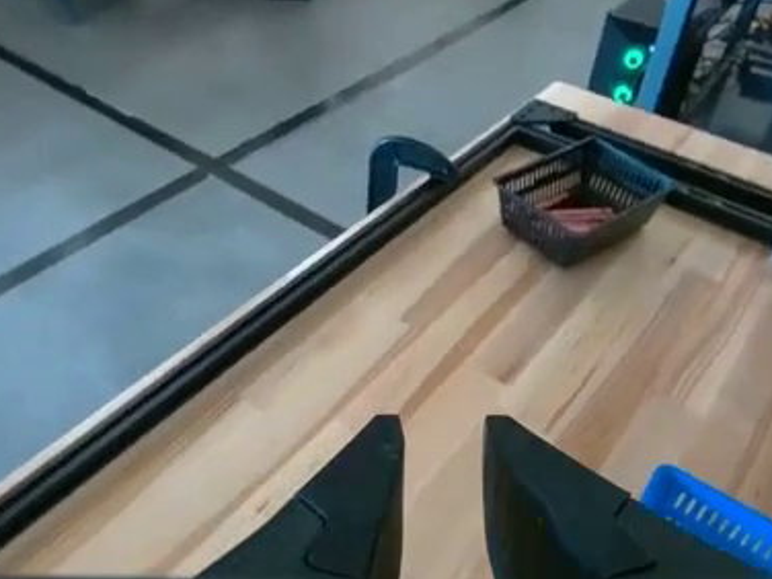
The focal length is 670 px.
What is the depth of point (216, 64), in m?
2.95
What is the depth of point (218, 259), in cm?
200.5
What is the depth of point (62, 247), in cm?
201.9
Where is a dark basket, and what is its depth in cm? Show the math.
Position in the image: (590, 173)
Opposite edges: (511, 231), (652, 170)
Apparent size = sqrt((652 - 511)**2 + (231 - 170)**2) = 154 px
Physical size ~ 16.2 cm
Distance from the camera = focal length * physical size / apparent size = 670 * 16.2 / 154 = 70.5 cm
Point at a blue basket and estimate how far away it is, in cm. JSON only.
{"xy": [707, 514], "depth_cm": 41.2}
